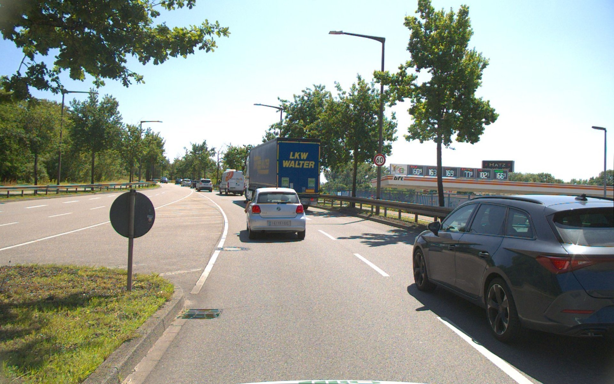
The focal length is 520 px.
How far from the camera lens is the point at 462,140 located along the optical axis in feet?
65.9

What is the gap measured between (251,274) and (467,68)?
12.8 m

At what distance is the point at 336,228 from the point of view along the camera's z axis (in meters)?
18.5

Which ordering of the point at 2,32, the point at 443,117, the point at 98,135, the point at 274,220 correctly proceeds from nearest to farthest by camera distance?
1. the point at 2,32
2. the point at 274,220
3. the point at 443,117
4. the point at 98,135

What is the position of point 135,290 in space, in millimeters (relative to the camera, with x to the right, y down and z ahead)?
(-2335, 1279, 6837)

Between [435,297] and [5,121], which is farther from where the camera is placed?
[5,121]

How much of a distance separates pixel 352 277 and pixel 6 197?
34280 mm

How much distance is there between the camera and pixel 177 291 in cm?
708

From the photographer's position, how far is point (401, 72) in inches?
733

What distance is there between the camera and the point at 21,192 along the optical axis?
42.9 metres

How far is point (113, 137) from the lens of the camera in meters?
51.6

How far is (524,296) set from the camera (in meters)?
4.93

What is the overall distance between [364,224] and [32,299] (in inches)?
617

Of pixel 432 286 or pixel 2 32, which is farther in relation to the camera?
pixel 432 286

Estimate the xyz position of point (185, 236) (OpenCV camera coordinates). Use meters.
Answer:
(-3.76, 1.35, 15.29)

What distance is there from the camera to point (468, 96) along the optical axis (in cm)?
1778

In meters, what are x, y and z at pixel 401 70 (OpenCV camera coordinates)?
(3.21, -4.05, 18.58)

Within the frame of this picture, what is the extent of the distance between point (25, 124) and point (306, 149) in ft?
77.9

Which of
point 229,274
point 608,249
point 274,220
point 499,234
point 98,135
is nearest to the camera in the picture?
point 608,249

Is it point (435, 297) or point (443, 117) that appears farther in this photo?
point (443, 117)

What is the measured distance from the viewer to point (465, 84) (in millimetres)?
17849

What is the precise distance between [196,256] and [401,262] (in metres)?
4.44

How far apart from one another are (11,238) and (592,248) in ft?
48.6
